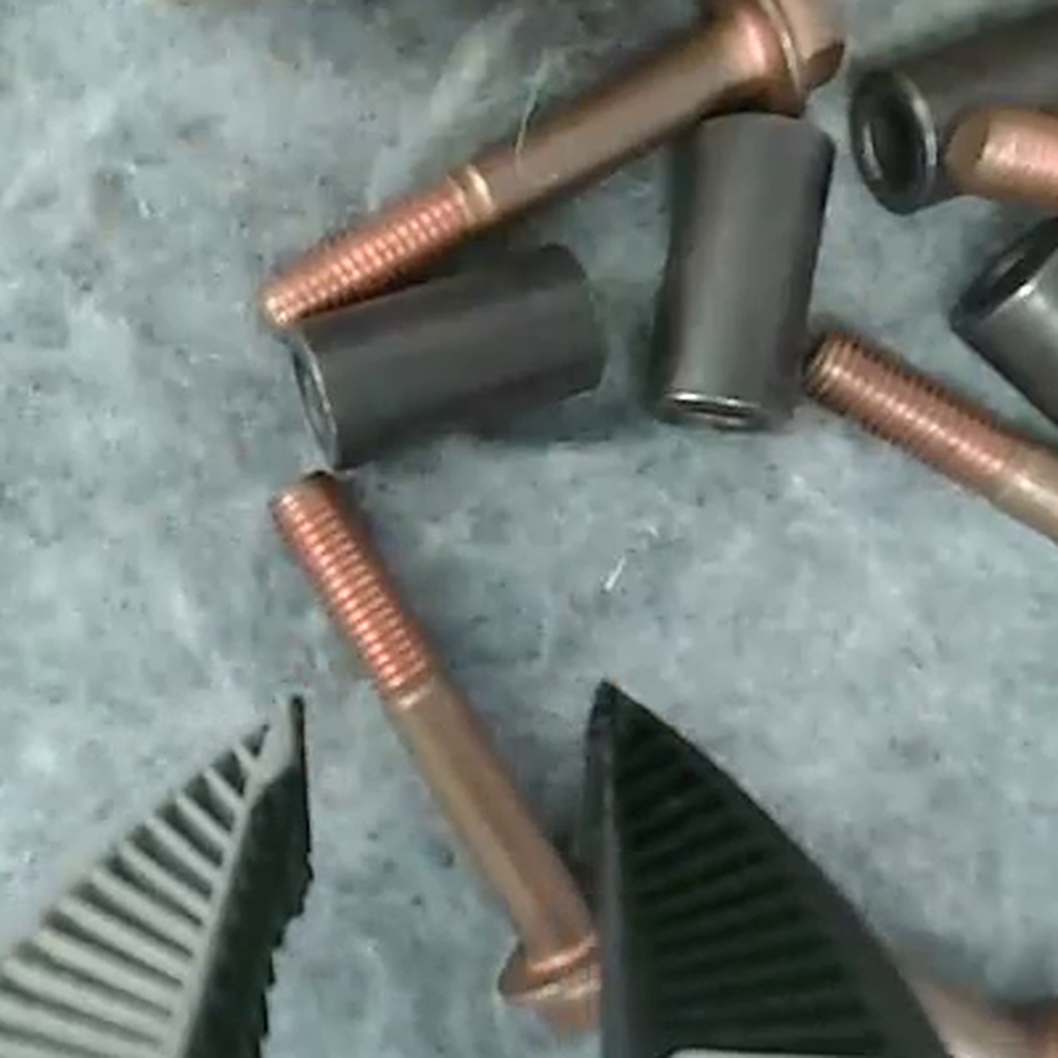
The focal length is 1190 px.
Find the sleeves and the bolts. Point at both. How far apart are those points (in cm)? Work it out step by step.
Sleeves: at (450, 350), depth ≈ 13.5 cm
Bolts: at (445, 731), depth ≈ 14.1 cm
Offset in the image plane ≈ 4.4 cm
Depth offset = 14.1 - 13.5 = 0.6 cm
Distance = √(offset in the image plane² + depth offset²) = √(4.4² + 0.6²) = 4.4 cm
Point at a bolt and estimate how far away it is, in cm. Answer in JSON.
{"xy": [368, 614], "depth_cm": 14.1}
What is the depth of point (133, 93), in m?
0.144
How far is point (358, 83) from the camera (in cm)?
14.6
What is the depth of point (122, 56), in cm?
14.4
